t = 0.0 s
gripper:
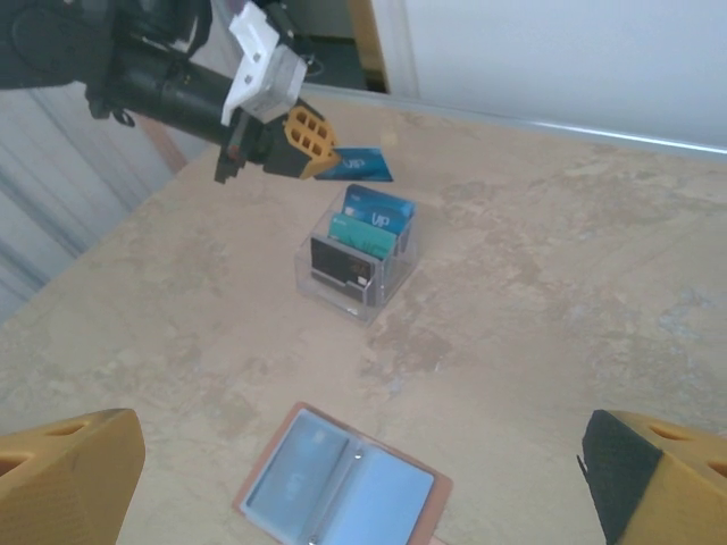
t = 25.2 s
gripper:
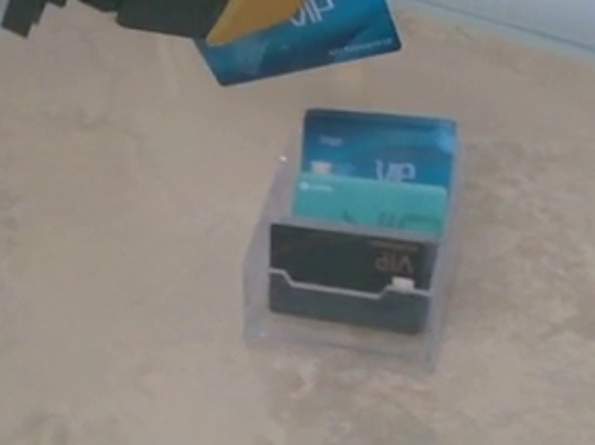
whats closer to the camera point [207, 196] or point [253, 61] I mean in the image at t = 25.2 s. point [253, 61]
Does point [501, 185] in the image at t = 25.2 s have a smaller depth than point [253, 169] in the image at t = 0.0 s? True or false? true
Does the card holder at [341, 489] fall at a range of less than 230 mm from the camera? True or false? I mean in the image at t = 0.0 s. false
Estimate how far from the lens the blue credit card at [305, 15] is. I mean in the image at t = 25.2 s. about 338 mm
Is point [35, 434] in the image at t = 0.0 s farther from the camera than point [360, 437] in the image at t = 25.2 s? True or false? false
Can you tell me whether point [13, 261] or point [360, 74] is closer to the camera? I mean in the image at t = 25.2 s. point [13, 261]
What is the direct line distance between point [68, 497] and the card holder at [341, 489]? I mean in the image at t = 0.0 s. about 327 mm
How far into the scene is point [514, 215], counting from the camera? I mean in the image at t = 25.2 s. about 515 mm
